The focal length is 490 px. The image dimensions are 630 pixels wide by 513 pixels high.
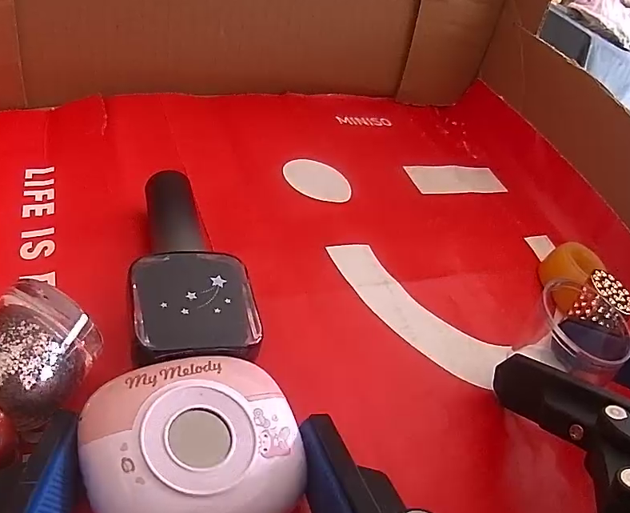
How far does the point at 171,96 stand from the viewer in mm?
239

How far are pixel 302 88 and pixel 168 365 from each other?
20.6 cm

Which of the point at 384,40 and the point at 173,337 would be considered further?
the point at 384,40

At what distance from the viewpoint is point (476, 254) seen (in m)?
0.217

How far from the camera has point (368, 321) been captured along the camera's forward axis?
6.57 inches

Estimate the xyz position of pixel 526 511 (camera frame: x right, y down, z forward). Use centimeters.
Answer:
(7.2, 7.6, 13.2)

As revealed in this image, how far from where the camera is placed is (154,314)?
121 mm

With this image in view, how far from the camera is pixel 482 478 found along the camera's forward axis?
0.137 meters

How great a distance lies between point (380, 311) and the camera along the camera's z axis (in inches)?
6.75

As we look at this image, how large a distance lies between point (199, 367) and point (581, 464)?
5.59 inches

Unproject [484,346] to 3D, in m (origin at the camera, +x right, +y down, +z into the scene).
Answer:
(0.065, 0.031, 0.176)

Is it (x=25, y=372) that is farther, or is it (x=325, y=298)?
(x=325, y=298)

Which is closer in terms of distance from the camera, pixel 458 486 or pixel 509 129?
pixel 458 486

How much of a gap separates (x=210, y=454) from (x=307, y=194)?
5.30 inches

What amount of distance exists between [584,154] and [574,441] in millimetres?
179

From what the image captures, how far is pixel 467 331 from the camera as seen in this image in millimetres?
178

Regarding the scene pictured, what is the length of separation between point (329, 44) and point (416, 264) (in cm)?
13.7

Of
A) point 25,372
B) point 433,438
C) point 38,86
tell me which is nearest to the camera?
point 25,372

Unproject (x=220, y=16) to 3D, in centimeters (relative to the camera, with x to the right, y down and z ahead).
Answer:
(-4.1, -12.1, 22.4)

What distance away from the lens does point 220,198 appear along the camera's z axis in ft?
0.630

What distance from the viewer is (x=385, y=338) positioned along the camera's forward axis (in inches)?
6.45

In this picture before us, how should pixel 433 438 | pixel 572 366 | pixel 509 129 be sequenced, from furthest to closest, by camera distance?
pixel 509 129
pixel 572 366
pixel 433 438

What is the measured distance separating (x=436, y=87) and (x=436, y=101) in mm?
11
